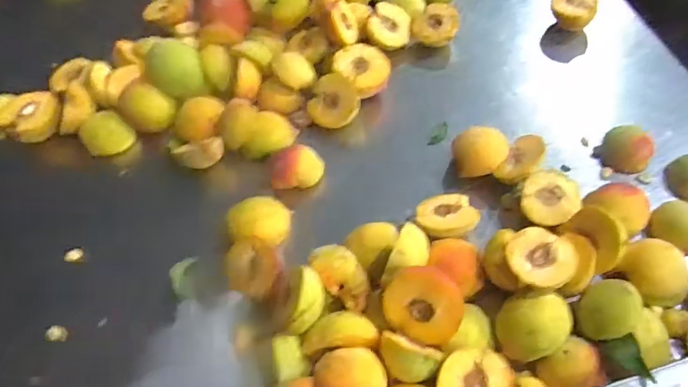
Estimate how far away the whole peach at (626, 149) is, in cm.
54.9
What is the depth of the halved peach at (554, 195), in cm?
52.0
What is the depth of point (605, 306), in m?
0.41
